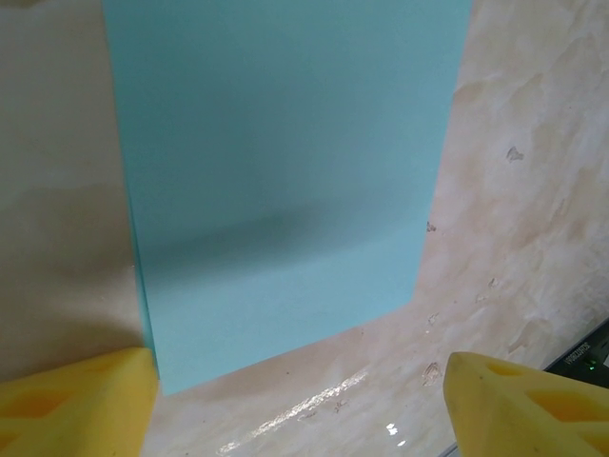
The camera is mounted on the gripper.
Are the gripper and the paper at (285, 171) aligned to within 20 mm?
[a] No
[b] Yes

a

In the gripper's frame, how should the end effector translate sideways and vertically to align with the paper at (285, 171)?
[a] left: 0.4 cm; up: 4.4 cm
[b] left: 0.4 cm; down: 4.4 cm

a

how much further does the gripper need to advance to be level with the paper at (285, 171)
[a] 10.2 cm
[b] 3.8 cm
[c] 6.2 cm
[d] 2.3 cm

d

